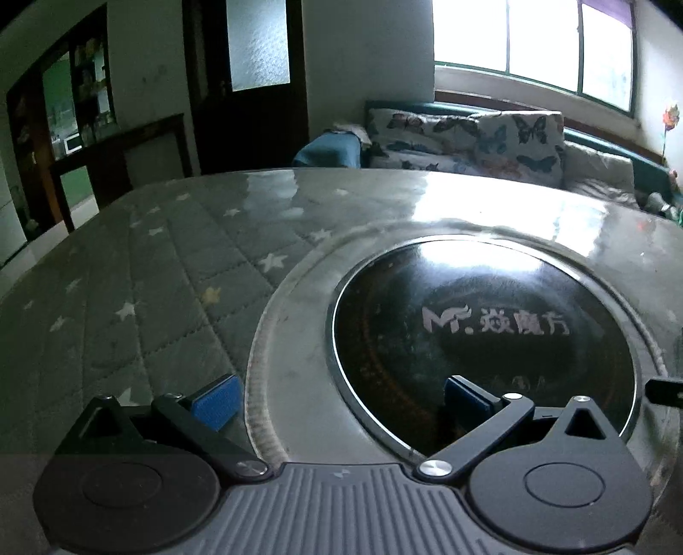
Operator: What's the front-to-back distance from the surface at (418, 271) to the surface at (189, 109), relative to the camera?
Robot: 1526 mm.
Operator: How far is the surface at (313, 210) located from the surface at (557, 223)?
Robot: 302 mm.
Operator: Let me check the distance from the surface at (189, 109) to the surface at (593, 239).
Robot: 2428 mm.
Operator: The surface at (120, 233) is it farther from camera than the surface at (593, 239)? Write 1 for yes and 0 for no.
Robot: 1
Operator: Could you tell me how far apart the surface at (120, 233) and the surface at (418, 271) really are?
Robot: 393 mm.
